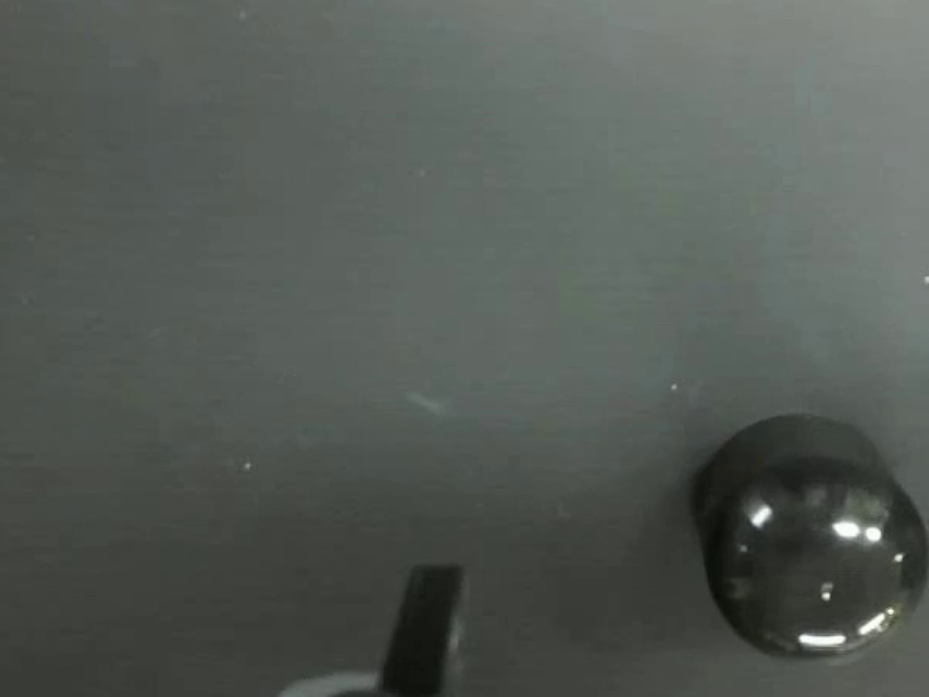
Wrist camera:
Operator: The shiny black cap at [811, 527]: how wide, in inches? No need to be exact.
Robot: 2 in.
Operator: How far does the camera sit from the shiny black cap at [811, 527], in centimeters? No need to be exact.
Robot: 26 cm.
